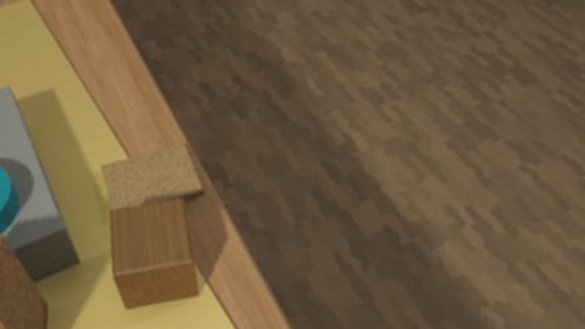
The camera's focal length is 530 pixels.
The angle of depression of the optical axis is 50 degrees.
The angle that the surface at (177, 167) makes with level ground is 0 degrees.
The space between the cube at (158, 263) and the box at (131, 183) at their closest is 0.7 in.
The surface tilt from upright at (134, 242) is 90 degrees.
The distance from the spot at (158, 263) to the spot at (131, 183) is 3.0 in.
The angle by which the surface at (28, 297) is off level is 90 degrees.
